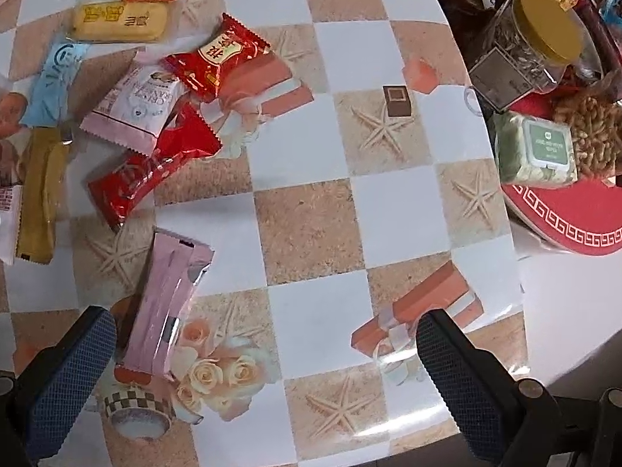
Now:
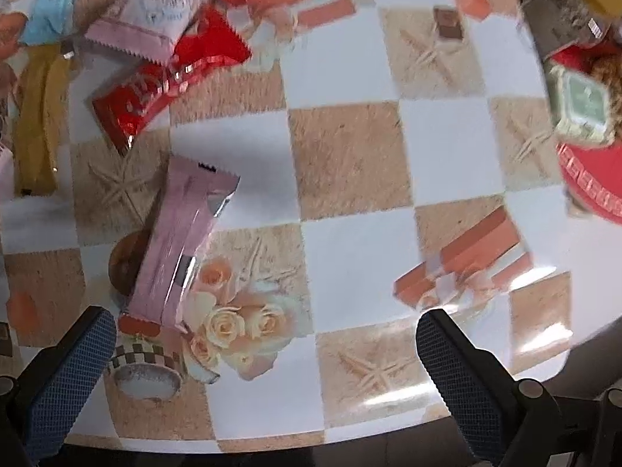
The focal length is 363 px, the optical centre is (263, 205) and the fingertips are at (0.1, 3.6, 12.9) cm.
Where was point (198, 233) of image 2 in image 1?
[181, 298]
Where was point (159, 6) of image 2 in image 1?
[142, 102]
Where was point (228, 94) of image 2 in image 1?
[203, 179]
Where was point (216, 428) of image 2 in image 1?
[201, 463]
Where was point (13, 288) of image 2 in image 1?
[19, 342]
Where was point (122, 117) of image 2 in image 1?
[114, 200]
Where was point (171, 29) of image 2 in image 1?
[153, 124]
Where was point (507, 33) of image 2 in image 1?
[455, 101]
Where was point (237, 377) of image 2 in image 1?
[218, 418]
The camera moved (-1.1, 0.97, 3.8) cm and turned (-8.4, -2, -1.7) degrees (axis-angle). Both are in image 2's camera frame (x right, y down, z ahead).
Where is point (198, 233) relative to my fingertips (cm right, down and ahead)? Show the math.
In image 1: (181, 298)
Lens distortion: small
Corrected for the turn = (181, 298) rotated by (8.4, 2, 1.7) degrees = (194, 240)
Parallax in y = 240 - 233 = 7 px, too small to triangulate
Depth by eye: about 20.2 cm
Right of the camera = (x - centre x) * depth / focal length = (198 - 263) * 20.2 / 363 = -3.6 cm
Down from the camera = (y - centre y) * depth / focal length = (233 - 205) * 20.2 / 363 = 1.6 cm
From the fingertips = (right, down, depth) - fingertips = (-3.6, 1.6, 20.2) - (0.1, 3.6, 12.9) = (-3.7, -2.0, 7.3) cm
Between the fingers? no
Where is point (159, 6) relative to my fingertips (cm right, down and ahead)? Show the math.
In image 1: (142, 102)
Lens distortion: too large to triangulate
Depth by eye: about 17.7 cm
Right of the camera: about -5.9 cm
Down from the camera: about -11.3 cm
From the fingertips = (right, down, depth) - fingertips = (-5.9, -11.3, 17.7) - (0.1, 3.6, 12.9) = (-6.0, -14.9, 4.8) cm
Between the fingers? no
